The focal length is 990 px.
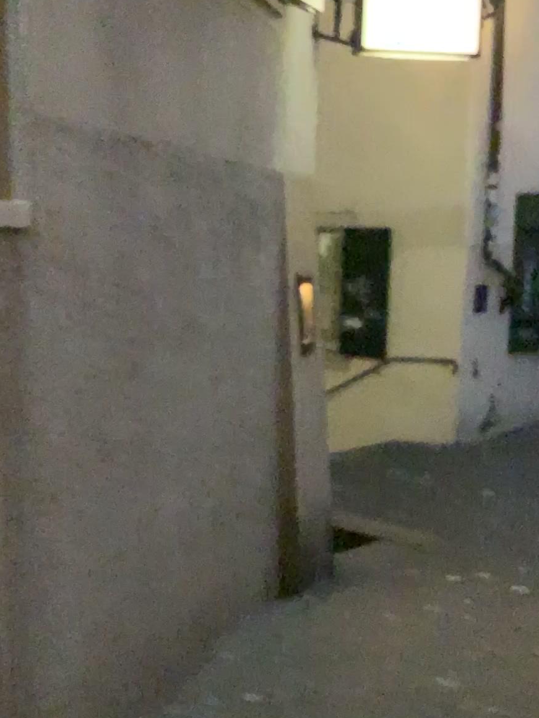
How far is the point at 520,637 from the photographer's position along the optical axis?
4.59 metres

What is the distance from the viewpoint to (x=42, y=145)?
2482 millimetres

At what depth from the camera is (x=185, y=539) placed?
12.6 feet

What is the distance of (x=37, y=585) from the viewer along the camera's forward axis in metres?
2.54

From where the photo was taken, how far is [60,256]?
2.61 m

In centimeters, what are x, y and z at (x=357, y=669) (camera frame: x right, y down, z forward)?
(36, 127, 400)

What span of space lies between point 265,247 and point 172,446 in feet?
5.02

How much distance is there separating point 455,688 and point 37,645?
1.95 metres

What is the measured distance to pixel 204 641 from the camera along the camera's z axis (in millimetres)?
4160

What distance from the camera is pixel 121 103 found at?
2.99 meters

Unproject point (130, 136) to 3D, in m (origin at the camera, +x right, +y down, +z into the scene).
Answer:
(-0.43, -0.68, 3.08)

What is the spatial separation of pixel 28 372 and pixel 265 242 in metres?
2.53

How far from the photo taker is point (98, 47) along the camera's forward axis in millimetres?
2807

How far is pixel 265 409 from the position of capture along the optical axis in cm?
496

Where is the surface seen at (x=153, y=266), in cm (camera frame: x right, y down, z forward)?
(-39, -31, 333)
